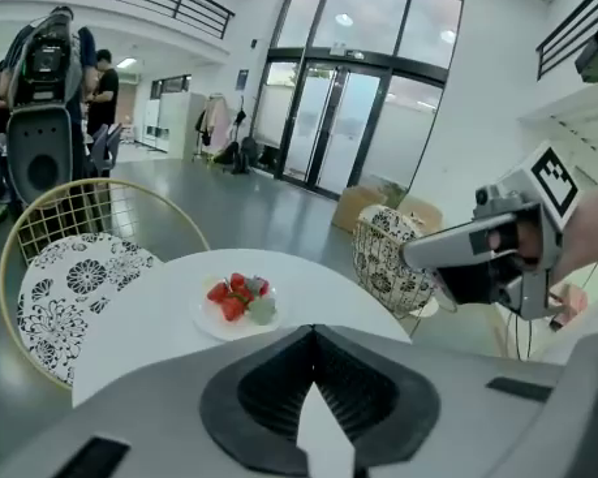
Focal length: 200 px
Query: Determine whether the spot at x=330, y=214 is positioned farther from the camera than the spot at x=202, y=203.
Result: Yes
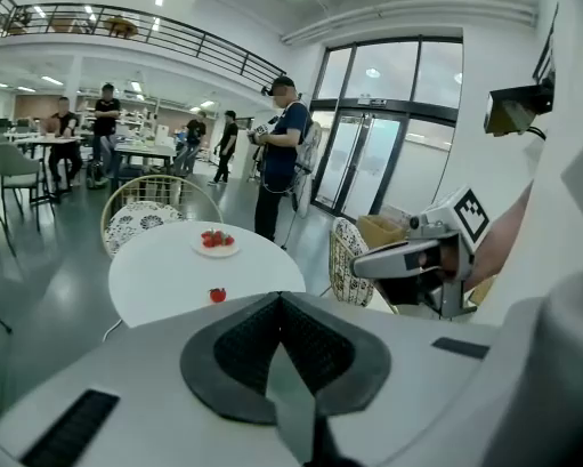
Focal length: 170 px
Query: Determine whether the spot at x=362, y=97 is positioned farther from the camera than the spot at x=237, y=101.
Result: No
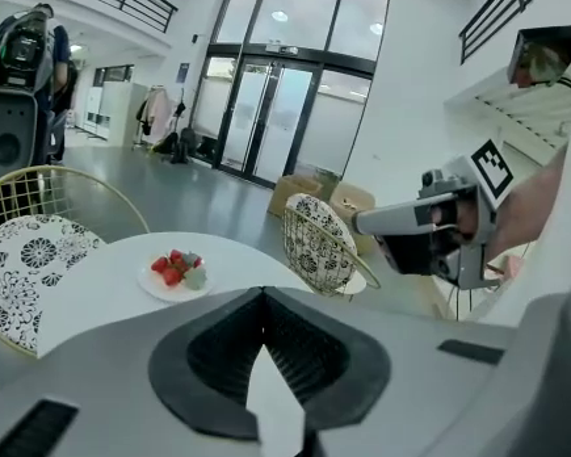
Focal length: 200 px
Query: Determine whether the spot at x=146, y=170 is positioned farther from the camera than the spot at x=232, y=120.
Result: No
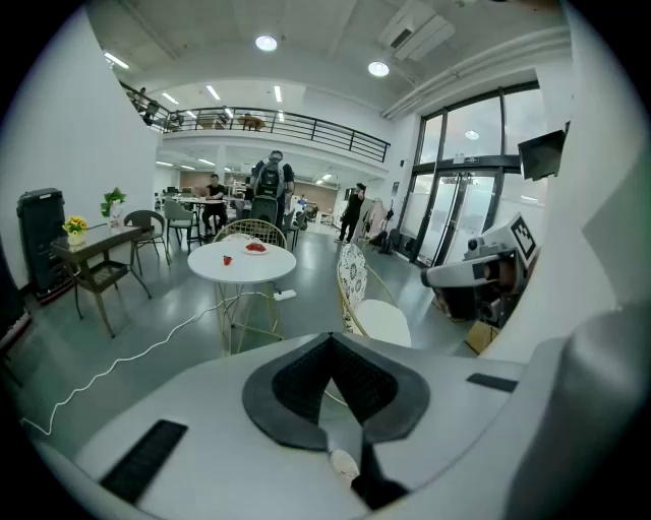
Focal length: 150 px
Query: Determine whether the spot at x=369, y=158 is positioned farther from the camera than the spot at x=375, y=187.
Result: No
